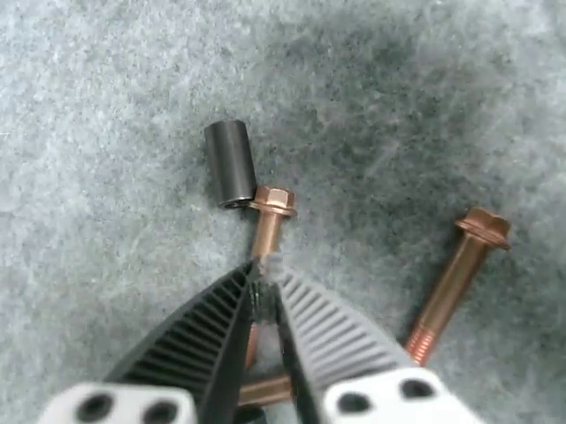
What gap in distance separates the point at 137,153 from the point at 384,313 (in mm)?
128

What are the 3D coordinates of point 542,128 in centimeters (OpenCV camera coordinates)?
(9.1, -3.0, 14.0)

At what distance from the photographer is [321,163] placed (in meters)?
0.160

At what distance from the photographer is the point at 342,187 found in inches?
6.17

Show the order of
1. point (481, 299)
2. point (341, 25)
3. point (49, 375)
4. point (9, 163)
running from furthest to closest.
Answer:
point (9, 163), point (49, 375), point (341, 25), point (481, 299)

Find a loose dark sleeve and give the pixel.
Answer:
[233, 164]

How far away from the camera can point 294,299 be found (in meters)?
0.109

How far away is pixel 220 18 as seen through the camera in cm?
17.9

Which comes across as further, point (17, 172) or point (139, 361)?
point (17, 172)

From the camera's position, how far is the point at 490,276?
5.53 inches

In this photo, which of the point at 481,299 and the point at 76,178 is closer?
the point at 481,299

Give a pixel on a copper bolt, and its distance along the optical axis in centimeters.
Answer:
(271, 221), 15.4 centimeters

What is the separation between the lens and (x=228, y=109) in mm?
174

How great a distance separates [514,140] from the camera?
14.2 centimetres

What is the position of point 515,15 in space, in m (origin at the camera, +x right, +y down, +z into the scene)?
(0.085, -0.073, 0.146)

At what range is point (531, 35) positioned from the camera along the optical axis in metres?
0.144

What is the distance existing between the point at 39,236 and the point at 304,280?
146 mm

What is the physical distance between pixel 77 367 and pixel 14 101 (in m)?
0.139

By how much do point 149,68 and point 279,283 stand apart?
12.9 cm
